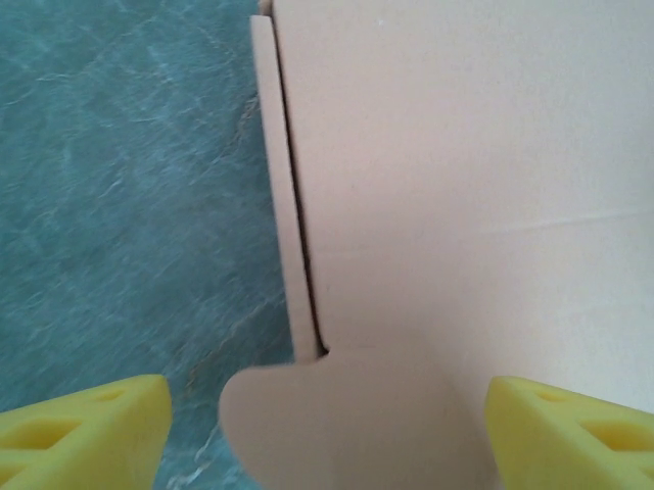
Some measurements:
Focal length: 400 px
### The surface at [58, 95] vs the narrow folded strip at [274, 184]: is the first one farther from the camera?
Yes.

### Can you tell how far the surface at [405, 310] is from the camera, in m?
0.105

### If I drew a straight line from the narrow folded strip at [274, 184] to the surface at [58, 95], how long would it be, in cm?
9.7

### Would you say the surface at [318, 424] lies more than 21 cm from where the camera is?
No.

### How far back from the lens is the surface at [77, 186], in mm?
140

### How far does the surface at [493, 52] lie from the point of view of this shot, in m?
0.118

